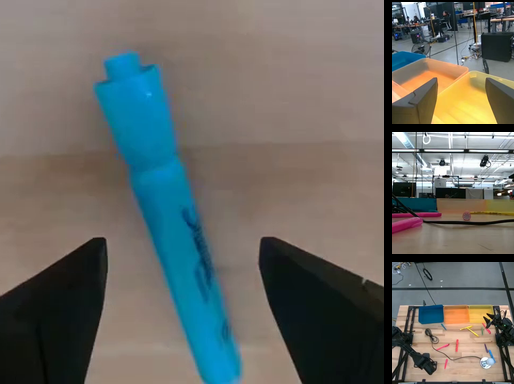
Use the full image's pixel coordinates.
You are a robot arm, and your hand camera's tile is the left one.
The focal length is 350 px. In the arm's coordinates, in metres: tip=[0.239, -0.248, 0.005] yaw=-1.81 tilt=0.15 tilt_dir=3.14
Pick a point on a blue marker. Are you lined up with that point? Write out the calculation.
Blue marker: at (167, 231)
Spot straight below the gripper: (187, 255)
Error right in the picture ≈ -0.007 m
Error up in the picture ≈ 0.011 m
Picture right, in the arm's axes = (cos(yaw), sin(yaw)) = (cos(-1.81), sin(-1.81)) = (-0.237, -0.972)
Picture up, in the arm's axes = (-sin(yaw), cos(yaw)) = (0.972, -0.237)
Move = error right × picture right + error up × picture up = -0.007 × (-0.237, -0.972) + 0.011 × (0.972, -0.237) = (0.012, 0.004) m
Goal = tip + move = (0.239, -0.248) + (0.012, 0.004) = (0.251, -0.244) m
Length of the move = √(0.012² + 0.004²) = 0.013 m
Lined up (within 0.02 m)? 0.013 < 0.02, so yes
